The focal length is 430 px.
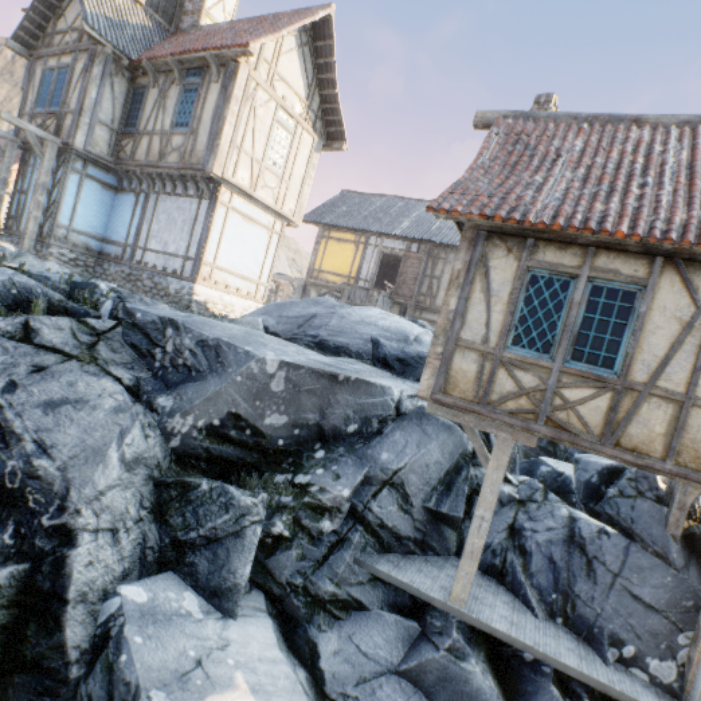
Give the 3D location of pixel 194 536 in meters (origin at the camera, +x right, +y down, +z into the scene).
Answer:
(-2.36, 2.82, 6.51)

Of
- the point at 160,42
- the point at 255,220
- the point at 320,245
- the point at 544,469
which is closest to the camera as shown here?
the point at 544,469

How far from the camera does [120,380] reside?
6727 mm

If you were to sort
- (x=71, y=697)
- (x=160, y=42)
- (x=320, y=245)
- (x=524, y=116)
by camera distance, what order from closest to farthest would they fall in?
(x=71, y=697), (x=524, y=116), (x=160, y=42), (x=320, y=245)

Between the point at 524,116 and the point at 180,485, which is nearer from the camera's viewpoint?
the point at 180,485

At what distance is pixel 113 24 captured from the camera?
13.2 m

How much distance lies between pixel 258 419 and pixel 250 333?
5.89 ft

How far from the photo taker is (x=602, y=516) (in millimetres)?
9200

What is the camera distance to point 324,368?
7.62m

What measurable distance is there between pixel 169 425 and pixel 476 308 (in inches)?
207

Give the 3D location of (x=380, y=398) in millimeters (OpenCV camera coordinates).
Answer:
(583, 908, 8094)

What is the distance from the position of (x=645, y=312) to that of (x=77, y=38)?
56.3ft

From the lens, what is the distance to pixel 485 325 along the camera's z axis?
684cm

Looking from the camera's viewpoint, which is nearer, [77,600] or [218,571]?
[77,600]

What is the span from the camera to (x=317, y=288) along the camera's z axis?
22119mm

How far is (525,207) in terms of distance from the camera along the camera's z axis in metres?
6.62

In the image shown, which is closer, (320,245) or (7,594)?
(7,594)

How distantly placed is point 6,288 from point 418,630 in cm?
906

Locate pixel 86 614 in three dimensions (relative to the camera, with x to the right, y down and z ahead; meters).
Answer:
(-3.28, 3.29, 5.36)

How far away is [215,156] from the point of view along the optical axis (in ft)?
38.5

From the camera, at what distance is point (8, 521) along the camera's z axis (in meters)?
5.47

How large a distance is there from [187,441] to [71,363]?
6.74 ft

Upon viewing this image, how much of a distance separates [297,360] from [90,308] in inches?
145
